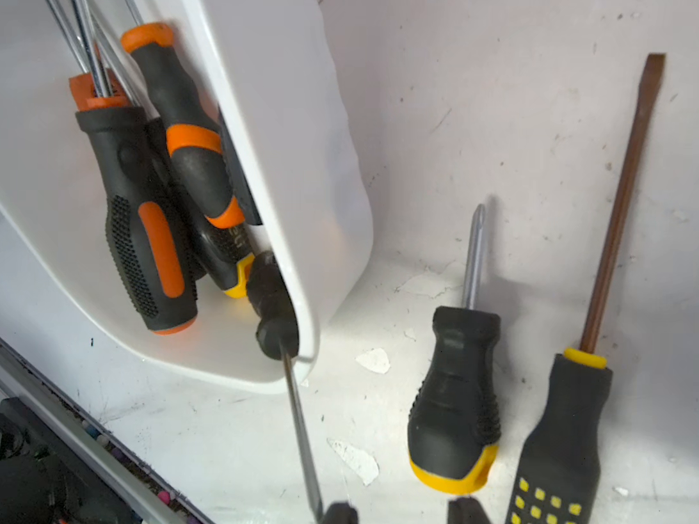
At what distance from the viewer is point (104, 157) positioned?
0.638ft

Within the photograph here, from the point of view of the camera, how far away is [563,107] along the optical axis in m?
0.154

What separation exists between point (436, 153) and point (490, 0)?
0.060 metres

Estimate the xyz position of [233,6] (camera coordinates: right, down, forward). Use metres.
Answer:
(-0.026, -0.056, 0.108)

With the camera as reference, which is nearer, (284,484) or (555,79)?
(555,79)

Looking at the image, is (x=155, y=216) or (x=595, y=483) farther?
(x=155, y=216)

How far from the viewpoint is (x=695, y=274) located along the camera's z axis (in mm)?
127

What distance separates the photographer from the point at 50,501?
34.0 cm

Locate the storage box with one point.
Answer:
[270,70]

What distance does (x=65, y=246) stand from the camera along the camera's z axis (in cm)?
22.6

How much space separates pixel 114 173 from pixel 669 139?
21.3 cm

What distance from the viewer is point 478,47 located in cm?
17.5

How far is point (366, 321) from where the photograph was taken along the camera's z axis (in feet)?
0.662

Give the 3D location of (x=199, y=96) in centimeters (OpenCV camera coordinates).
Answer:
(-6.3, -6.6, 19.8)

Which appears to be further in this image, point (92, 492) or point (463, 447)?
point (92, 492)

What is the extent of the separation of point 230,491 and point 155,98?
0.641ft

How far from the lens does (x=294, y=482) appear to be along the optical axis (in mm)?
223

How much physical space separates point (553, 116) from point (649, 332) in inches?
3.16
